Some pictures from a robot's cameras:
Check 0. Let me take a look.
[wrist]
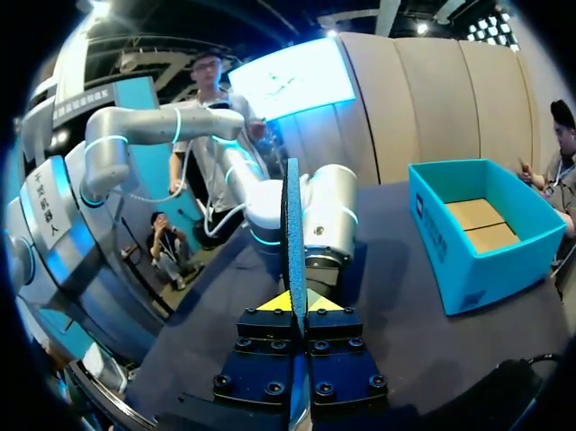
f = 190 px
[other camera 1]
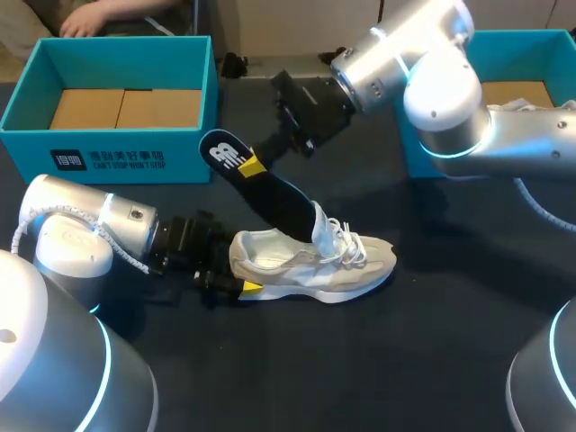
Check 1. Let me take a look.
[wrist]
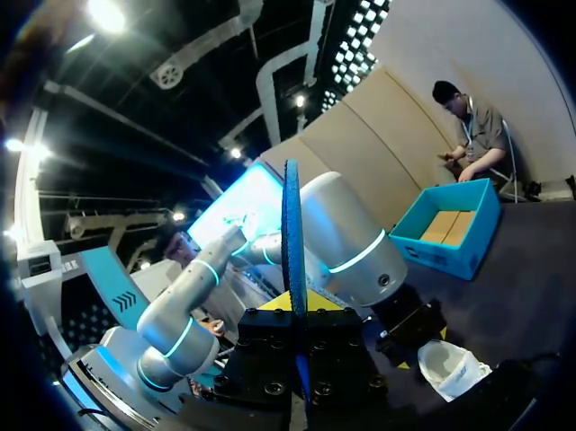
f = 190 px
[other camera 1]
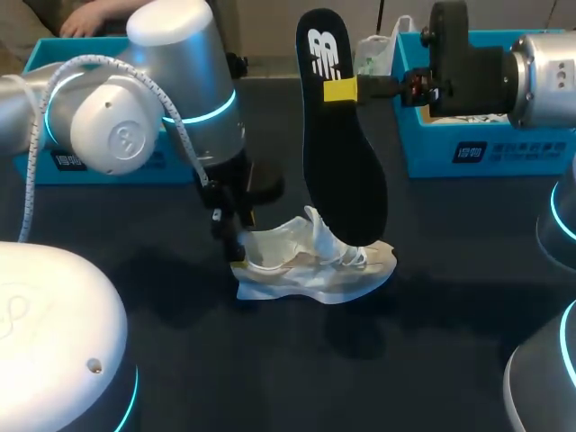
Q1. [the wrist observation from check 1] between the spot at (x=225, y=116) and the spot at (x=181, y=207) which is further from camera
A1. the spot at (x=181, y=207)

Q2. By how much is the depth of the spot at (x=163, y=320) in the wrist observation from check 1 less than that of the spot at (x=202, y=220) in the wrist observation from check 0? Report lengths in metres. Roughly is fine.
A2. 2.2 m

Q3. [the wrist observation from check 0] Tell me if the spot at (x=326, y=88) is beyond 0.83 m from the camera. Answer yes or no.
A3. yes

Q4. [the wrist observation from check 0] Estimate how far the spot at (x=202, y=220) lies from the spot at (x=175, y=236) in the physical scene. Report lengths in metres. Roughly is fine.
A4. approx. 0.8 m

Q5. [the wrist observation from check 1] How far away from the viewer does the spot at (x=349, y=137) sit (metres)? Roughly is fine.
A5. approx. 2.2 m

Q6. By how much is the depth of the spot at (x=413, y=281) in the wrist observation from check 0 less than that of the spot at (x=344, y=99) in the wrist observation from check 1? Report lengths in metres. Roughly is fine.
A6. 1.8 m

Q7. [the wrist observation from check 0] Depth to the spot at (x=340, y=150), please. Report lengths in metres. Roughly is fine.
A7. approx. 1.7 m

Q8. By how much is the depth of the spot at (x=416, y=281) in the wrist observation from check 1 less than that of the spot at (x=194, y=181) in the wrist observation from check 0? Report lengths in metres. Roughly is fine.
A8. 1.8 m

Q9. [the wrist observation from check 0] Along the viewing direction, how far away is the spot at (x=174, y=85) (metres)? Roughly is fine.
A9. approx. 2.5 m

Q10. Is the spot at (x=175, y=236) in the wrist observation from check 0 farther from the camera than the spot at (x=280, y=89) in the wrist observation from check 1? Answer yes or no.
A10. no

